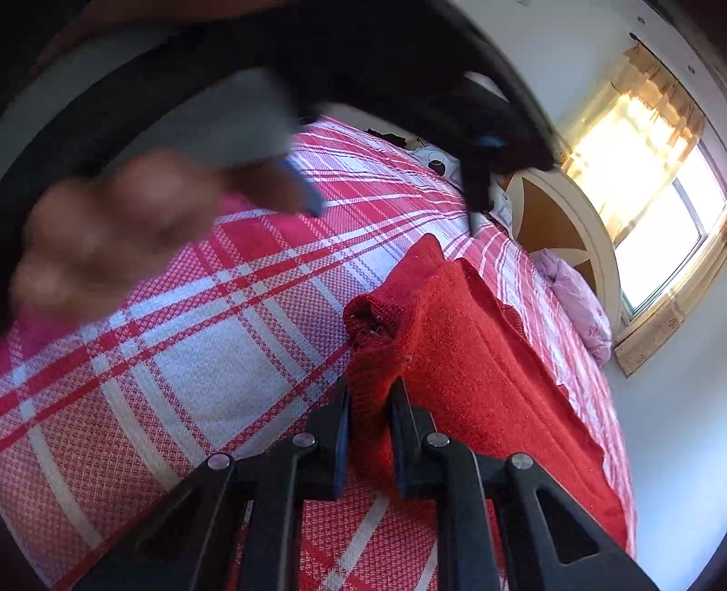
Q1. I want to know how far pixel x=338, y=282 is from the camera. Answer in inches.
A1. Maybe 7 in.

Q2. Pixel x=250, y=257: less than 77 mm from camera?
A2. no

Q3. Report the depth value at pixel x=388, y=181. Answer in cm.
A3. 46 cm from the camera.

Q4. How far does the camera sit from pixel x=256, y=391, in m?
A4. 0.11 m.

